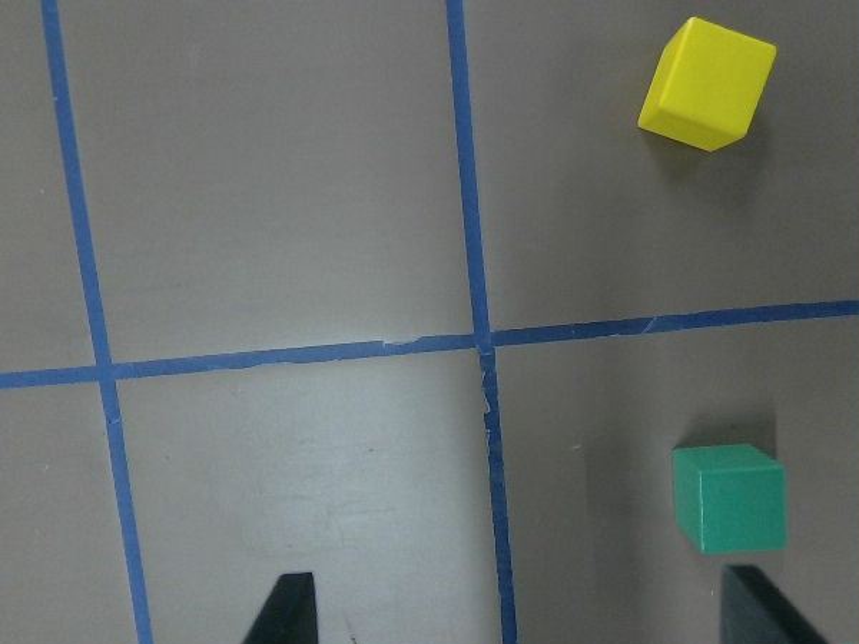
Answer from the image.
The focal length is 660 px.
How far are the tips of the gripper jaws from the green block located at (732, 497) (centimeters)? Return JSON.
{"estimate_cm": 25.4}

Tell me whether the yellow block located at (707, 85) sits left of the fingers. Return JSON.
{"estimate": false}

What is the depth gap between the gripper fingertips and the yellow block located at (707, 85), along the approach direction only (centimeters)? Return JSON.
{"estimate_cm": 20.7}

